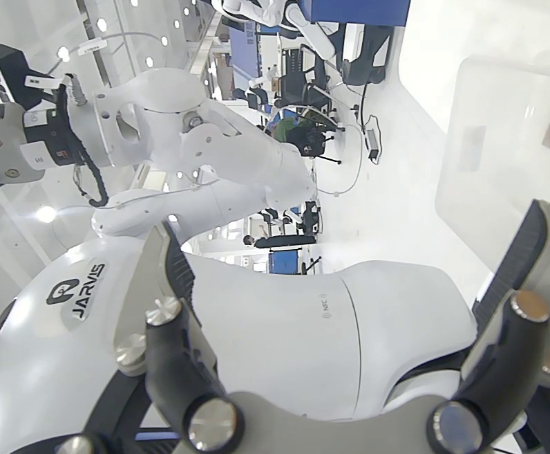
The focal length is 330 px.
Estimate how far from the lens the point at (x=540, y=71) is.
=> 31.4 cm.
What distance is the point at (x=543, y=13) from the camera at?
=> 30.2 cm.
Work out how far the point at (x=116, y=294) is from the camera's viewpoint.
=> Close to 39.3 cm.
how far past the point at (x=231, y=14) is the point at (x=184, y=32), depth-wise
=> That's about 523.2 cm.
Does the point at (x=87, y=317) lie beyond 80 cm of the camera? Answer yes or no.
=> no
